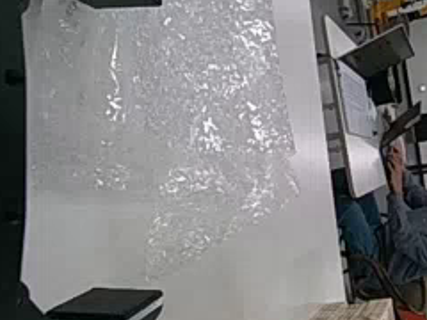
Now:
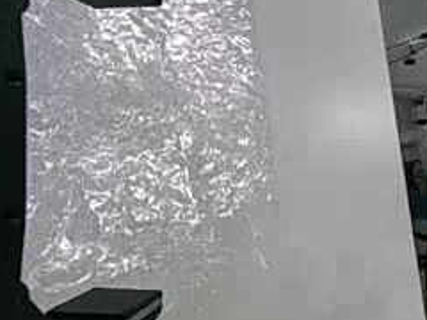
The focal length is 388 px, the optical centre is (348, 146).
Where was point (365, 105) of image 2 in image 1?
[307, 99]
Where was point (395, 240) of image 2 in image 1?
[327, 210]
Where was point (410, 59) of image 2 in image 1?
hidden
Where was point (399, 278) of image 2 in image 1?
[329, 240]
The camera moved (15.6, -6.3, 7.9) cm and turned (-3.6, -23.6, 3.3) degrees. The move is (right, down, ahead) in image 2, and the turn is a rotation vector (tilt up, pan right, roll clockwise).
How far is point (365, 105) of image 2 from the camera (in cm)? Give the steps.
Same point in image 1: (307, 99)
Lens distortion: small
Corrected for the turn = (307, 99) rotated by (3.6, 23.6, -3.3) degrees = (468, 69)
Shift in x = 468 - 365 = 103 px
Pixels from centre = 468 - 348 = 120 px
Depth = (focal length · move right - pixels from centre · move ahead) / shift = (388 · 15.6 - 120 · 7.9) / 103 = (6052.8 - 948) / 103 = 5104.8 / 103 = 49.6 cm
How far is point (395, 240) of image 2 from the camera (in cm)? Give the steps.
Same point in image 1: (327, 210)
Lens distortion: small
Corrected for the turn = (327, 210) rotated by (3.6, 23.6, -3.3) degrees = (496, 185)
Shift in x = 496 - 395 = 101 px
Pixels from centre = 496 - 348 = 148 px
Depth = (focal length · move right - pixels from centre · move ahead) / shift = (388 · 15.6 - 148 · 7.9) / 101 = (6052.8 - 1169.2) / 101 = 4883.6 / 101 = 48.4 cm
